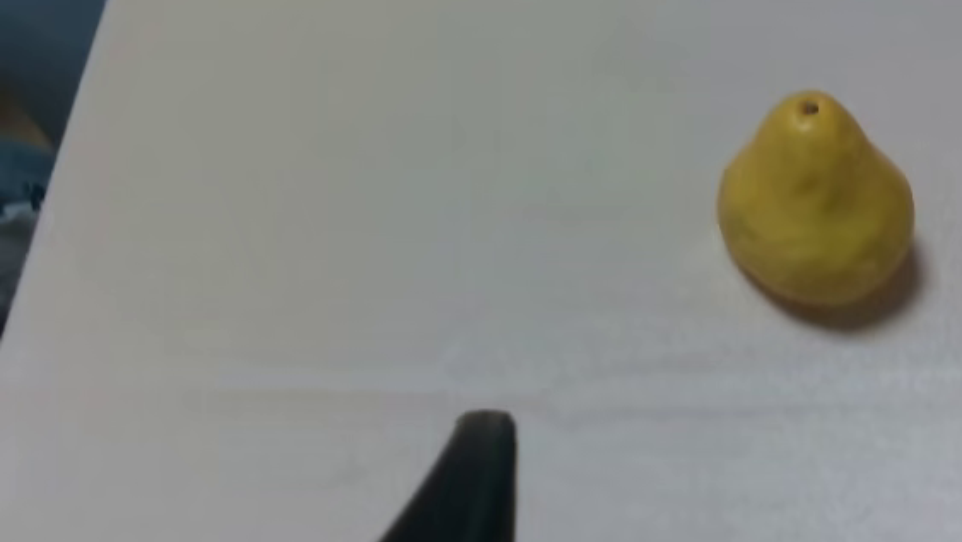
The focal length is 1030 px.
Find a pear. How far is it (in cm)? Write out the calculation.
Position in the image: (814, 206)
Edge pixels: (749, 143), (885, 280)
Apparent size = sqrt((885 - 749)^2 + (280 - 143)^2) = 193 px
Real size: about 6.8 cm
Depth = focal length * real size / apparent size = 1030 * 6.8 / 193 = 36.3 cm
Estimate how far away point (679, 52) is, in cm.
46.1
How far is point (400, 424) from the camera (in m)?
0.370
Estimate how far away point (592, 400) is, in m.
0.372
